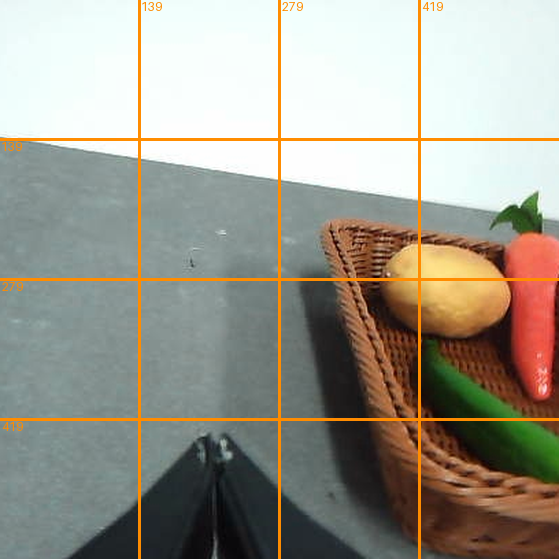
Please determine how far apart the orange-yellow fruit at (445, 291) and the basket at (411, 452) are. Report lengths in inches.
Roughly 7.3 inches
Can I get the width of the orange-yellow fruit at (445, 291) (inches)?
Roughly 3.4 inches
